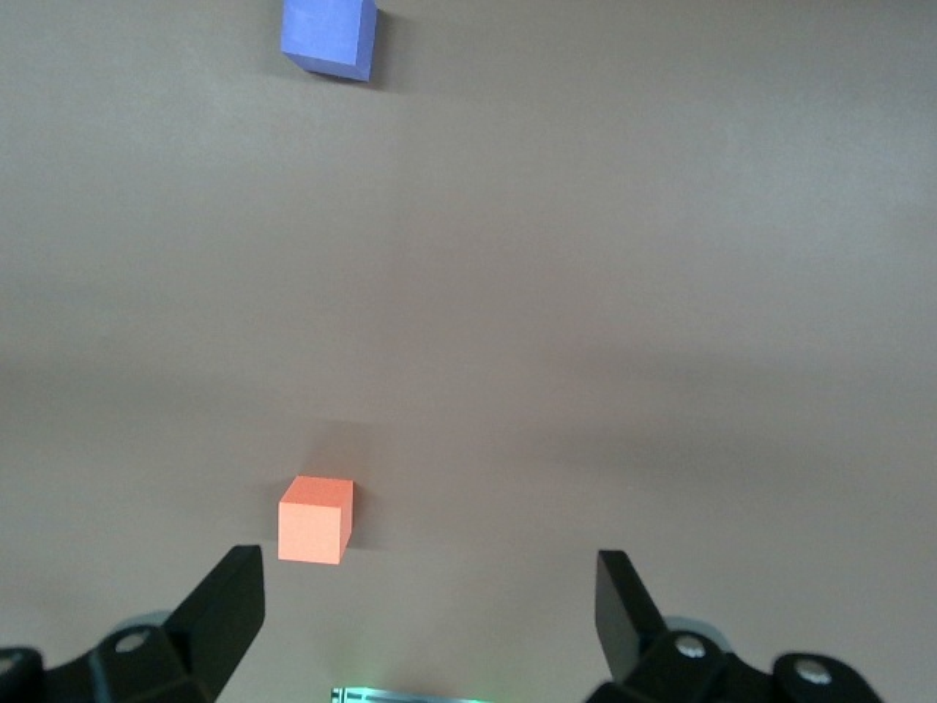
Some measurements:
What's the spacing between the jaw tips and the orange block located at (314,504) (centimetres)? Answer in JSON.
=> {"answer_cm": 41.8}
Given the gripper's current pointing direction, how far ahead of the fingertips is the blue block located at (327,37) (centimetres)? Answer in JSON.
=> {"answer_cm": 30.6}
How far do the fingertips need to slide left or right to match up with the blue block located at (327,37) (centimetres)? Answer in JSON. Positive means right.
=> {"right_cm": -9.9}
